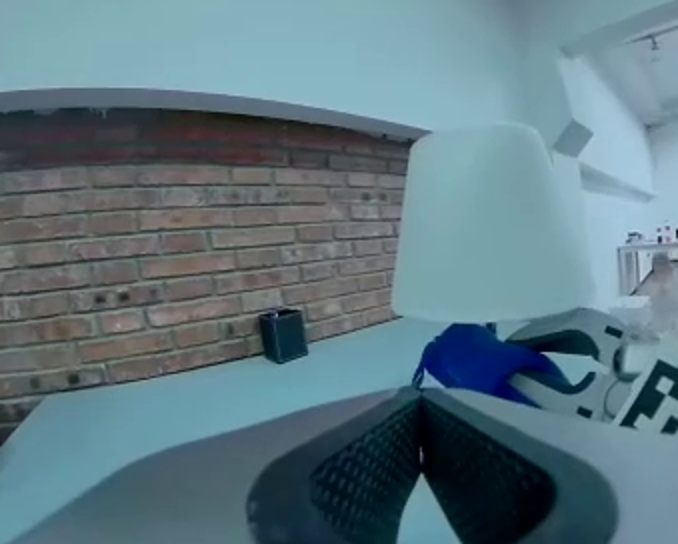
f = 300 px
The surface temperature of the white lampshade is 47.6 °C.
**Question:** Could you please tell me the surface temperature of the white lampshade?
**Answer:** The surface temperature of the white lampshade is 47.6 °C.

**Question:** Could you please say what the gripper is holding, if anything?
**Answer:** Nothing; its fingers look empty.

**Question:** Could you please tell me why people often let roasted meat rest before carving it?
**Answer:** Resting helps the meat hold on to its juices when it is cut.

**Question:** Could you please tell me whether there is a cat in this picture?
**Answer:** No, there is no cat to be seen in the picture.

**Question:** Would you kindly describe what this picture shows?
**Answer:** A gripper points over a pale surface with a small dark container near a brick wall, a white lampshade, a blue fabric-like item and a black-and-white patterned marker, with a bright room beyond.

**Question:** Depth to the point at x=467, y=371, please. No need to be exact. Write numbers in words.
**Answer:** ten inches

